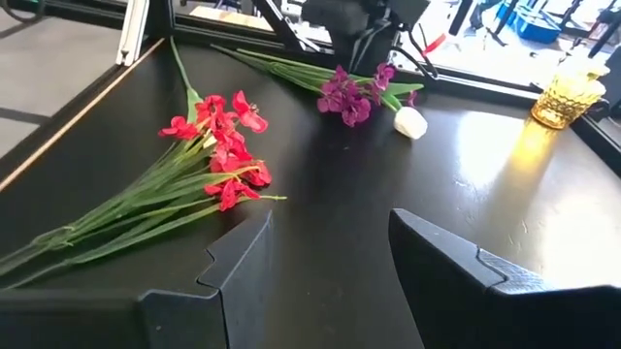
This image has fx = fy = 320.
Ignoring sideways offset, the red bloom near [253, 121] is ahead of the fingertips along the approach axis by 6.5 in.
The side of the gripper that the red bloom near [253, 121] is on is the left.
